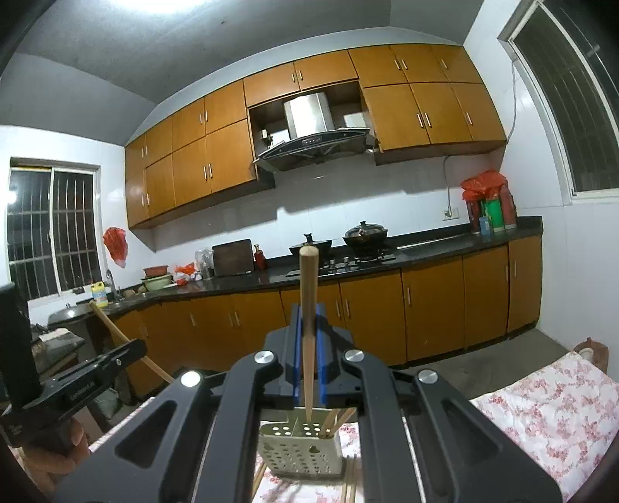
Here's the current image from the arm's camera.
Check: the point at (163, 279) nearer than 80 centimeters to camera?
nope
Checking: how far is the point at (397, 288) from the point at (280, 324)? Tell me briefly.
79 centimeters
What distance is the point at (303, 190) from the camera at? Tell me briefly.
Close to 198 centimeters.
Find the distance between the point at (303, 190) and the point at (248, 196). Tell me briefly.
52 centimeters or so.
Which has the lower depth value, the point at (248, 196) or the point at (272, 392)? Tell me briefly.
That's the point at (272, 392).
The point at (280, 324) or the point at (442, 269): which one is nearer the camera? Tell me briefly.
The point at (442, 269) is closest.
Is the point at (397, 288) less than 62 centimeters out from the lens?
nope
